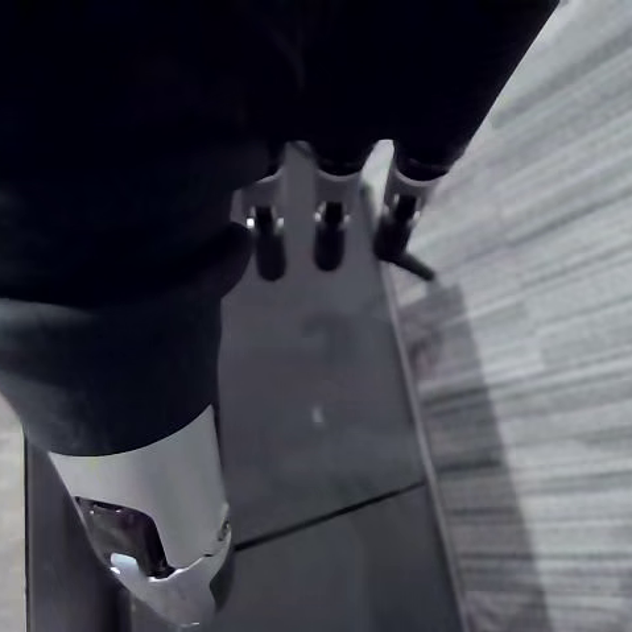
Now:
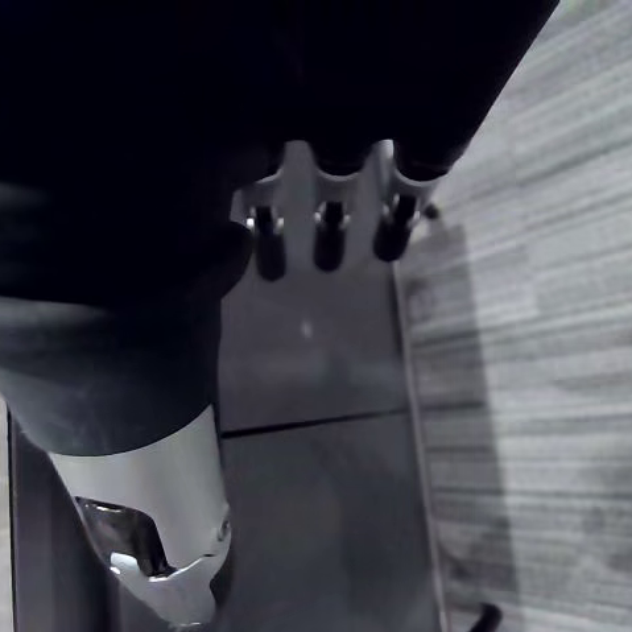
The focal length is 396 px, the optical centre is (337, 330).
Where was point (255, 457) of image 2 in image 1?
[275, 558]
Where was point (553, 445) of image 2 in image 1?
[579, 504]
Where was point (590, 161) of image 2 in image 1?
[577, 220]
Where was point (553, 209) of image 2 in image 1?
[547, 265]
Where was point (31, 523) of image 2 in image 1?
out of view
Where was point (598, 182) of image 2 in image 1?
[587, 239]
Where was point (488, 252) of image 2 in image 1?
[488, 310]
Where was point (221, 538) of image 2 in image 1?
on the gripper
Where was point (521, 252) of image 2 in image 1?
[521, 308]
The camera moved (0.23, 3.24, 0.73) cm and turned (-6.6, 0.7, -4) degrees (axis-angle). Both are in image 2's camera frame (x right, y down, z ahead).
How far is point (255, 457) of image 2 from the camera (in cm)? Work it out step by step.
Match in image 1: (275, 558)
Lens distortion: small
With the camera's turn undone = (275, 558) rotated by (6.6, -0.7, 4) degrees = (260, 497)
Parallax in y = 497 − 457 = 40 px
Pixels from centre = 497 − 330 = 167 px
Depth = (focal length × move down − pixels from centre × move ahead) ÷ parallax = (396 × 3.24 − 167 × 0.73) ÷ 40 = (1283.04 − 121.91) ÷ 40 = 1161.13 ÷ 40 = 29.0 cm
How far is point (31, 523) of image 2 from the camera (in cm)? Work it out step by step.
Match in image 1: out of view, so can't triangulate
Depth ≈ 18.5 cm
